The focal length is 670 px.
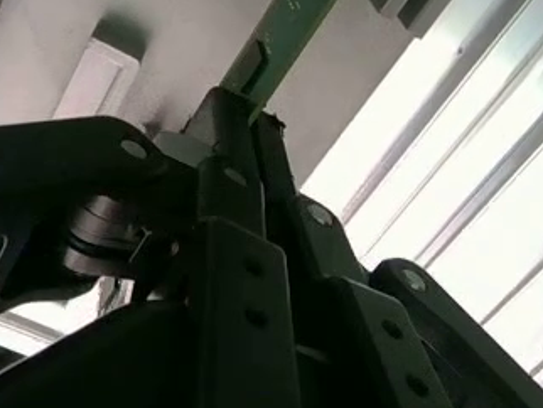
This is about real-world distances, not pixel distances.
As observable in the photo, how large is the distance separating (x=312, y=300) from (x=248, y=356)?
0.104 ft

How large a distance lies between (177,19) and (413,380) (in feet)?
0.49

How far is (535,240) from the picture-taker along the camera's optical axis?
0.28m

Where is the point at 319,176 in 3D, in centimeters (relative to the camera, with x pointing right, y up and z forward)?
(1.7, 1.1, 25.2)

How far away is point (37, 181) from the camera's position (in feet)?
0.30

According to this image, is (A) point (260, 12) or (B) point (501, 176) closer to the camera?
(A) point (260, 12)

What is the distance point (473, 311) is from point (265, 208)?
0.629 ft

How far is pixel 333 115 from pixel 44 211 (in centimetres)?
14.7

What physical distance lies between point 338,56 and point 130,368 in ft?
0.53

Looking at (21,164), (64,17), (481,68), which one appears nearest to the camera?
(21,164)

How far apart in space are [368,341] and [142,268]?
40 mm

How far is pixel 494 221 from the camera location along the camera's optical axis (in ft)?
0.88

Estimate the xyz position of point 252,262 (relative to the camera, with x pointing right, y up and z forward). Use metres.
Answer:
(-0.003, -0.008, 0.095)

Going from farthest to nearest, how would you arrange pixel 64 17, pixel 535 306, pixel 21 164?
pixel 535 306, pixel 64 17, pixel 21 164

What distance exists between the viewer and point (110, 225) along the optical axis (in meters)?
0.11

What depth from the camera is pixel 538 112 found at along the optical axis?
24.3 cm

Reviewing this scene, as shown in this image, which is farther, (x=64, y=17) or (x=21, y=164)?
(x=64, y=17)

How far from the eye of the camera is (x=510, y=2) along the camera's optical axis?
0.721 feet

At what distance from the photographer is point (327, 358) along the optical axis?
9.6cm

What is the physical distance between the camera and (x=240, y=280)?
0.09m

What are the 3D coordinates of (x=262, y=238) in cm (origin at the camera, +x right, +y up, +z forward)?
(-0.2, -0.5, 10.2)

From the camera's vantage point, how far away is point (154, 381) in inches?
3.01

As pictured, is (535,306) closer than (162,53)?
No
